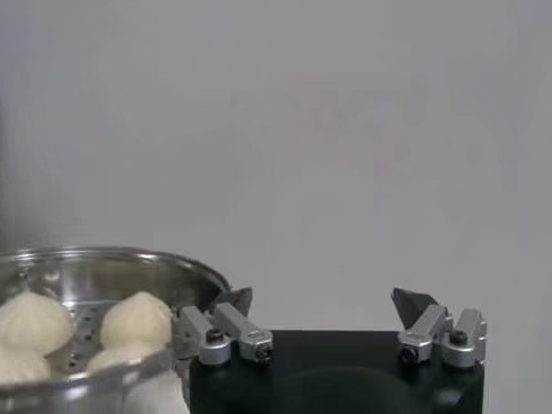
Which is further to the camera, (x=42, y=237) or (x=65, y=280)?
(x=42, y=237)

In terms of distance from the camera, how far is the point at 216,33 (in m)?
0.65

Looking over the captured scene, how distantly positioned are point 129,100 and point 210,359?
0.74m

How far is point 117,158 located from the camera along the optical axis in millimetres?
801

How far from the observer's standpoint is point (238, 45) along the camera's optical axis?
62.7 cm

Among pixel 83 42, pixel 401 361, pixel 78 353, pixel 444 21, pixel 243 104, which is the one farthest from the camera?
pixel 83 42

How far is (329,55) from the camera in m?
0.54

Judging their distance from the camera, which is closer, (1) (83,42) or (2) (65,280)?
(2) (65,280)

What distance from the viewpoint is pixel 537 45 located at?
0.40 meters

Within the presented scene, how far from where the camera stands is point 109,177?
2.682 ft

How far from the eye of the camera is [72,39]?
0.86 m

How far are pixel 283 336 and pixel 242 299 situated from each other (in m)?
0.05

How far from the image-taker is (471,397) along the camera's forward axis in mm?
126

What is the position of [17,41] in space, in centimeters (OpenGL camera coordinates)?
(-64.6, 41.6, -97.8)

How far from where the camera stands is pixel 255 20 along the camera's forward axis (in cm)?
60.8

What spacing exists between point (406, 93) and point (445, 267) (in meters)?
0.24

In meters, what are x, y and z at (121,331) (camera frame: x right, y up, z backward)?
(-0.156, -0.127, -0.387)

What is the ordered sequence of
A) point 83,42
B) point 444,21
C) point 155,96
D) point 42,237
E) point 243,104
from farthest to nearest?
point 42,237, point 83,42, point 155,96, point 243,104, point 444,21

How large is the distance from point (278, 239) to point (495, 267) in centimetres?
31.7

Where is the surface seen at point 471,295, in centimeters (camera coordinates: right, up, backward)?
(25.1, -11.3, -45.1)

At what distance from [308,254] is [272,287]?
0.294 ft

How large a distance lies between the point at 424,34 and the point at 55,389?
52.7 centimetres

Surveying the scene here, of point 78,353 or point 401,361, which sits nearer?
point 401,361
